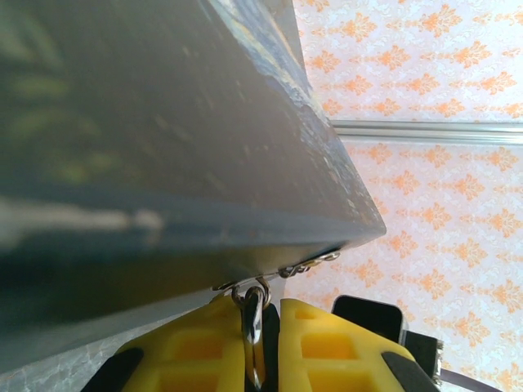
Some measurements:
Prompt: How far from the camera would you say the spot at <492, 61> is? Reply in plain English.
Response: The estimated depth of the spot at <492, 61> from the camera is 55.1cm.

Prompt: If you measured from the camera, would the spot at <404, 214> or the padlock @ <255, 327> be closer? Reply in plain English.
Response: Of the spot at <404, 214> and the padlock @ <255, 327>, the camera is closer to the padlock @ <255, 327>.

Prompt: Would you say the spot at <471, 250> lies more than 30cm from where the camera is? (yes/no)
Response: Yes

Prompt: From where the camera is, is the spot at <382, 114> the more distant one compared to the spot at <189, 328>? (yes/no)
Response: Yes

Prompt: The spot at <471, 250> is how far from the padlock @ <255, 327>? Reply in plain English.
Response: A straight line from the padlock @ <255, 327> to the spot at <471, 250> would be 71.5cm long.

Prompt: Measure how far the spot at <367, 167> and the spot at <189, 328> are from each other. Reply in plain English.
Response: The spot at <367, 167> and the spot at <189, 328> sit about 74.3cm from each other.

